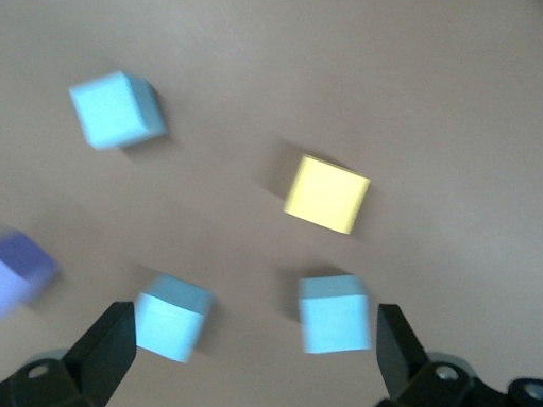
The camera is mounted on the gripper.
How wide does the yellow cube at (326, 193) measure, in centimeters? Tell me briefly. The yellow cube at (326, 193) is approximately 6.9 cm in width.
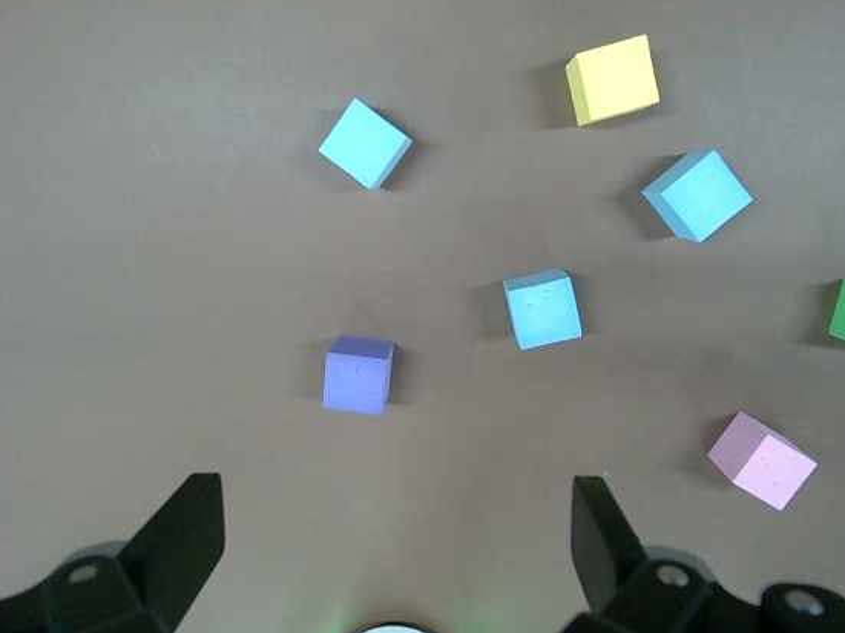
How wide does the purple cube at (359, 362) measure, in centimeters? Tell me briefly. The purple cube at (359, 362) is approximately 6.4 cm in width.
